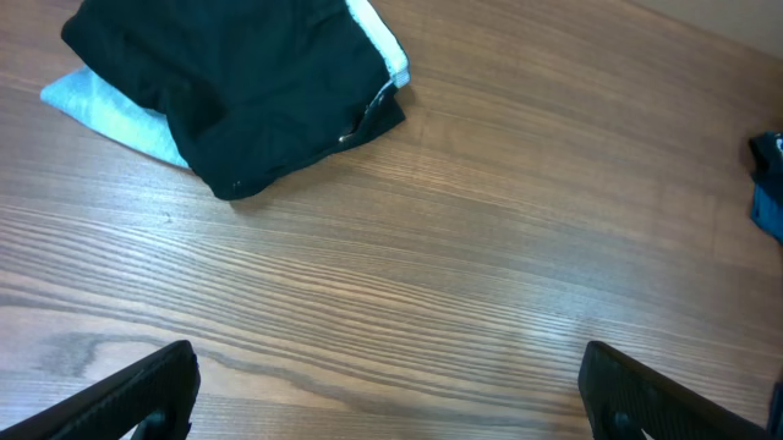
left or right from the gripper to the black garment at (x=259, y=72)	Left.
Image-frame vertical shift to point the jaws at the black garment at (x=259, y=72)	Up.
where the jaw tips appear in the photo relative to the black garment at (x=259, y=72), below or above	Below.
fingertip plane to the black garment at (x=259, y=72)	34.9 cm.
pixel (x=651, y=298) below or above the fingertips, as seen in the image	Above.
